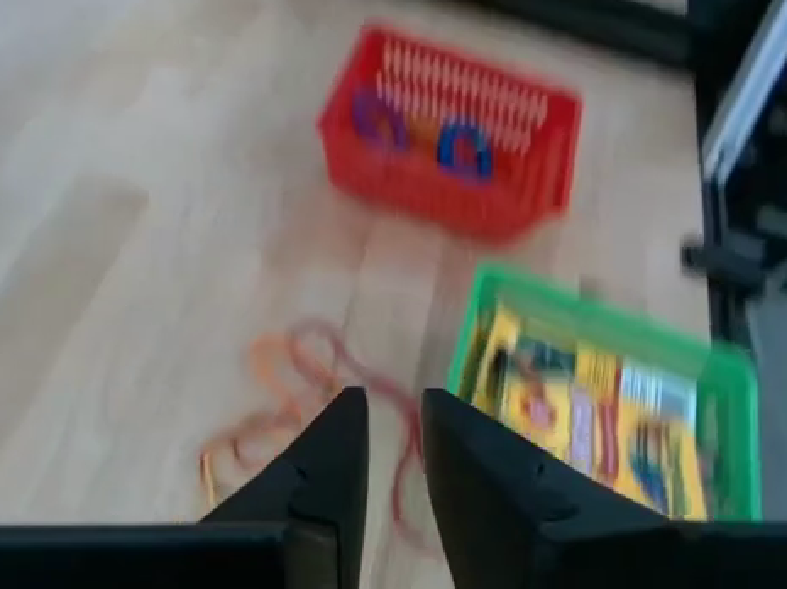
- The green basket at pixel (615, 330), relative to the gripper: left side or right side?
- right
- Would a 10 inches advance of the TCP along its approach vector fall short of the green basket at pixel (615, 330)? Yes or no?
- no
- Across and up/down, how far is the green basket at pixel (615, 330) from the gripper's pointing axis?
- right: 5.1 inches, down: 2.1 inches
